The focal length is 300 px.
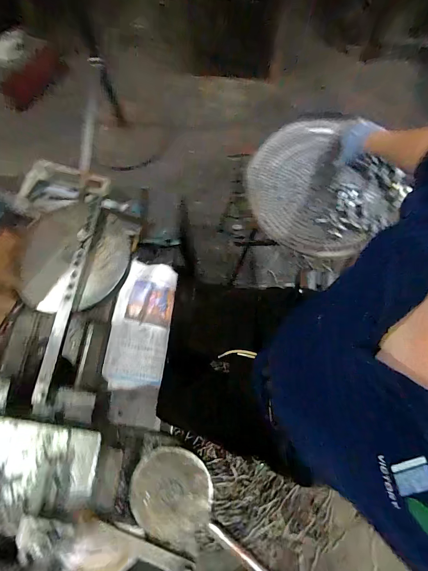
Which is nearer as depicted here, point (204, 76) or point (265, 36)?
point (265, 36)

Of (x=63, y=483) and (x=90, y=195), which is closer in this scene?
(x=63, y=483)

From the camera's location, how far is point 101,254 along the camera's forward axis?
491 mm

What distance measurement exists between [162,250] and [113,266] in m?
0.159

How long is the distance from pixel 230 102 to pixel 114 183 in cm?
80.0

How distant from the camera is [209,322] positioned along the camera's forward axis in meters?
0.633

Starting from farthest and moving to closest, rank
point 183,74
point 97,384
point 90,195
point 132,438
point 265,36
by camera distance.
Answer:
point 183,74, point 265,36, point 90,195, point 97,384, point 132,438

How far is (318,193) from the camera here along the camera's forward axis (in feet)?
2.445

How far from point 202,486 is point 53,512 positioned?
171 millimetres

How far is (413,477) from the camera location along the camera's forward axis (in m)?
0.196

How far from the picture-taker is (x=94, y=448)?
0.367m

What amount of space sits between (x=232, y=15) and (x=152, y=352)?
4.239 ft

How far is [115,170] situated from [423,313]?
5.449ft

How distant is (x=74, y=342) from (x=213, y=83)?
1.658m

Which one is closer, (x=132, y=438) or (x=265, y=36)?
(x=132, y=438)

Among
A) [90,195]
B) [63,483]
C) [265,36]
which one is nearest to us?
[63,483]

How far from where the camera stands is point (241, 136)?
1754mm

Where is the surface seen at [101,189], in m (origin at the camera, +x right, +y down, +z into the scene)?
(-0.243, -0.208, 0.653)

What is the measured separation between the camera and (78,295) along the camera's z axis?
1.515 feet

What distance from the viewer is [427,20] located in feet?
4.243

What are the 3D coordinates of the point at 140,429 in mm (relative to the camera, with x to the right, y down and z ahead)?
(-105, 205, 429)

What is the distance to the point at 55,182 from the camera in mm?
674

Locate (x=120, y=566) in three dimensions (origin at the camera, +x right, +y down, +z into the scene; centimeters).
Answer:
(-15.3, 46.3, 49.6)
